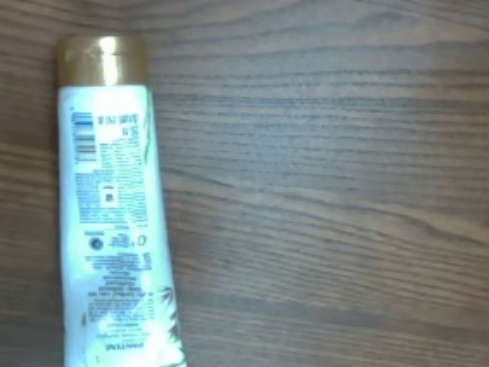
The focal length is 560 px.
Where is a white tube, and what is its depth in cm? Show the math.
Position in the image: (125, 352)
Edges: (61, 222), (163, 214)
Apparent size = √((163 − 61)² + (222 − 214)²) = 102 px
Physical size ≈ 5.6 cm
Distance from the camera = focal length × physical size / apparent size = 560 × 5.6 / 102 = 30.7 cm
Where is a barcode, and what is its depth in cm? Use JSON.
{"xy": [82, 118], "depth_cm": 29.0}
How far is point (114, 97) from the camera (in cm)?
29.0
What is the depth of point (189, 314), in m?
0.349
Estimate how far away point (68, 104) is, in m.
0.292
